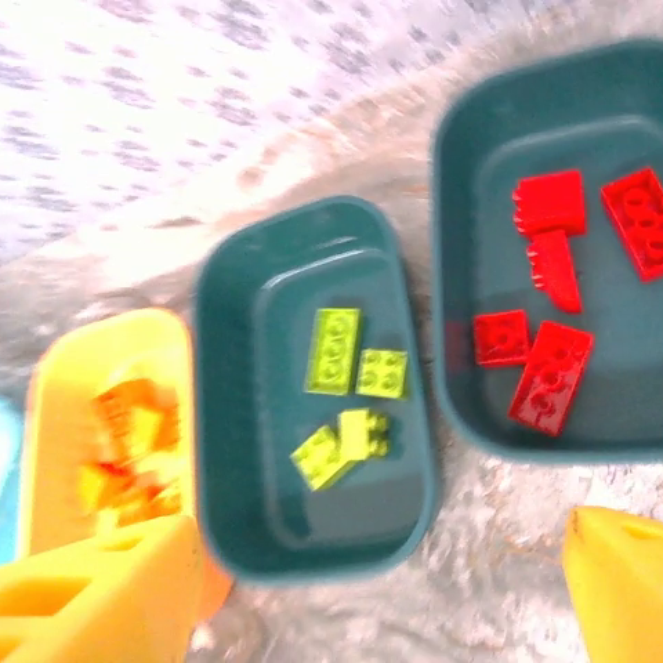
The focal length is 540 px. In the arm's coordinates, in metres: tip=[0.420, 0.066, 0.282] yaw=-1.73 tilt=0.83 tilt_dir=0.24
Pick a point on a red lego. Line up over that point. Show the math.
Red lego: pixel (655, 235)
Spot straight below the gripper: (554, 508)
Error right in the picture ~ 0.079 m
Error up in the picture ~ 0.156 m
Picture right, in the arm's axes = (cos(yaw), sin(yaw)) = (cos(-1.73), sin(-1.73)) = (-0.159, -0.987)
Picture up, in the arm's axes = (-sin(yaw), cos(yaw)) = (0.987, -0.159)
Move = error right * picture right + error up * picture up = 0.079 * (-0.159, -0.987) + 0.156 * (0.987, -0.159) = (0.141, -0.103) m
Goal = tip + move = (0.420, 0.066) + (0.141, -0.103) = (0.561, -0.037) m
Distance to move = sqrt(0.141**2 + (-0.103)**2) = 0.175 m
Lined up before moving (within 0.02 m)? 0.175 >= 0.02, so no
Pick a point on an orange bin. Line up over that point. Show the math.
Orange bin: pixel (130, 355)
Spot straight below the gripper: (554, 508)
Error right in the picture ~ -0.348 m
Error up in the picture ~ 0.134 m
Picture right, in the arm's axes = (cos(yaw), sin(yaw)) = (cos(-1.73), sin(-1.73)) = (-0.159, -0.987)
Picture up, in the arm's axes = (-sin(yaw), cos(yaw)) = (0.987, -0.159)
Move = error right * picture right + error up * picture up = -0.348 * (-0.159, -0.987) + 0.134 * (0.987, -0.159) = (0.188, 0.322) m
Goal = tip + move = (0.420, 0.066) + (0.188, 0.322) = (0.608, 0.388) m
Distance to move = sqrt(0.188**2 + 0.322**2) = 0.373 m
Lined up before moving (within 0.02 m)? 0.373 >= 0.02, so no
